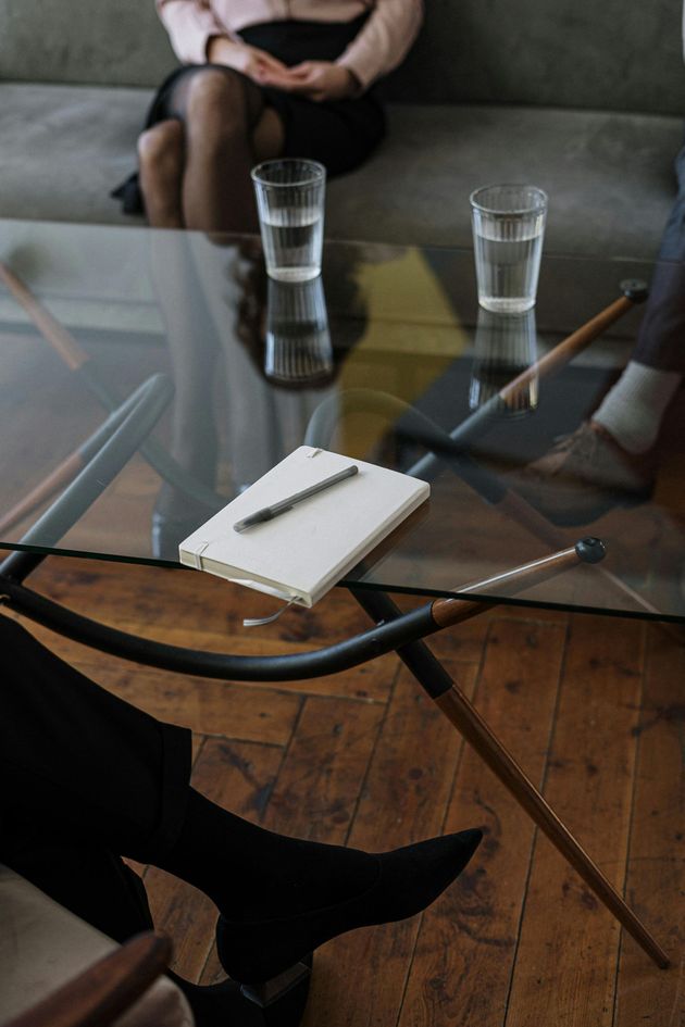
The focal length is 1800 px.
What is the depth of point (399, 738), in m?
1.863
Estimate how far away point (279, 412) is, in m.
1.747
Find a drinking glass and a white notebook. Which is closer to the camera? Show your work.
Drinking glass: pixel (508, 245), depth ≈ 182.0 cm
White notebook: pixel (304, 526), depth ≈ 148.4 cm
Comparison: 148.4 < 182.0
Closer: white notebook
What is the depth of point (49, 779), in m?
1.376
